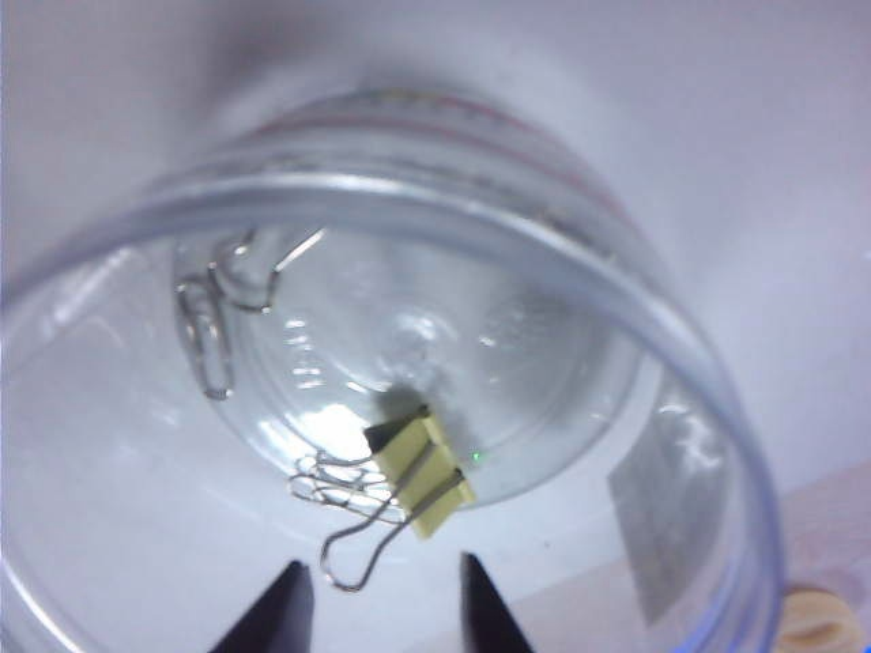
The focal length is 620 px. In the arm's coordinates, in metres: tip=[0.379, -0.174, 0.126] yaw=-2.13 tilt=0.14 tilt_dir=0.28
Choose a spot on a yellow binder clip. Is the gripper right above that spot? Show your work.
Yellow binder clip: pixel (421, 471)
Spot straight below the gripper: (426, 421)
Offset right in the picture ~ -0.001 m
Offset up in the picture ~ -0.012 m
Picture right, in the arm's axes = (cos(yaw), sin(yaw)) = (cos(-2.13), sin(-2.13)) = (-0.531, -0.848)
Picture up, in the arm's axes = (-sin(yaw), cos(yaw)) = (0.848, -0.531)
Move = offset right * picture right + offset up * picture up = -0.001 * (-0.531, -0.848) + (-0.012) * (0.848, -0.531) = (-0.010, 0.007) m
Target = tip + move = (0.379, -0.174) + (-0.010, 0.007) = (0.369, -0.167) m
Length of the move = sqrt((-0.010)**2 + 0.007**2) = 0.012 m
Lined up (within 0.02 m)? 0.012 < 0.02, so yes
